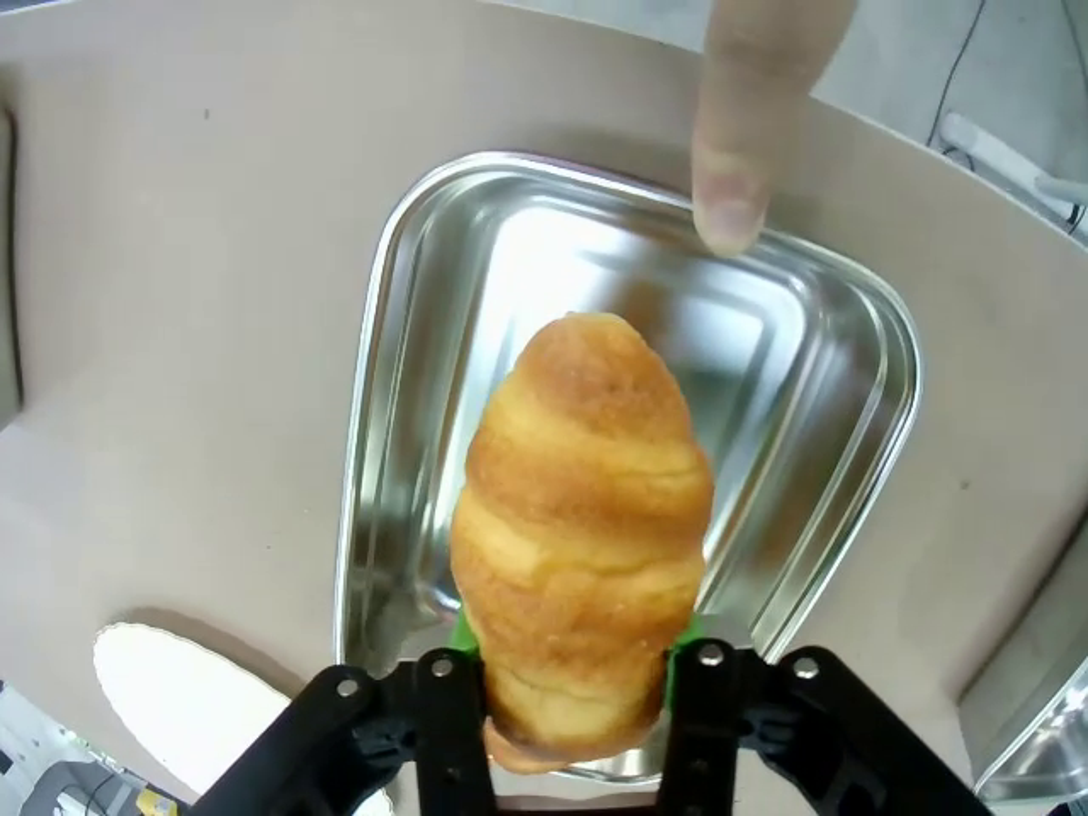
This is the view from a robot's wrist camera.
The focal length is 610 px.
In the real world, how wide is the bread seen at (582, 512)? A rough figure will do. Tell me briefly.
Something like 5 centimeters.
Depth of the container seen at (395, 306) from the viewer? A rough figure will do. Tell me briefly.
Roughly 14 centimeters.
What is the distance between the camera and the bread seen at (582, 512)? A rough figure will do. Tell me briefly.
It's 10 centimeters away.
